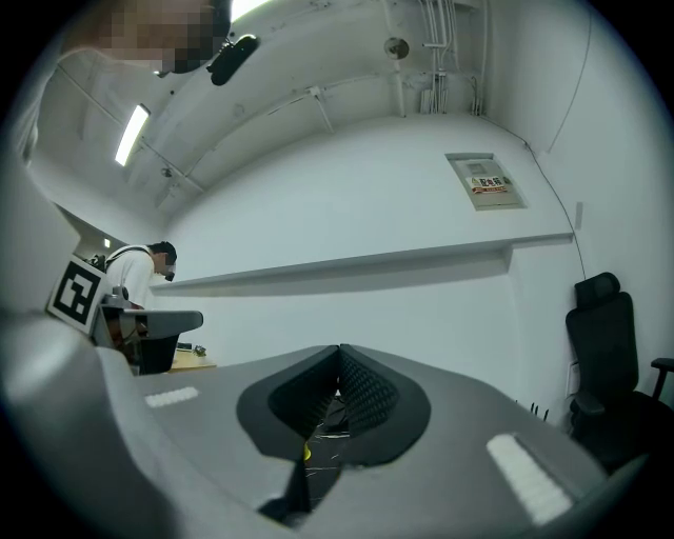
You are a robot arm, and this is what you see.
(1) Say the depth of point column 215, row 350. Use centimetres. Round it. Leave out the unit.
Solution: 110
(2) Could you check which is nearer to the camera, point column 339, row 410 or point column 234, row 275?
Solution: point column 339, row 410
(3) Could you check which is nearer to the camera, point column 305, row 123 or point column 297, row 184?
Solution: point column 297, row 184
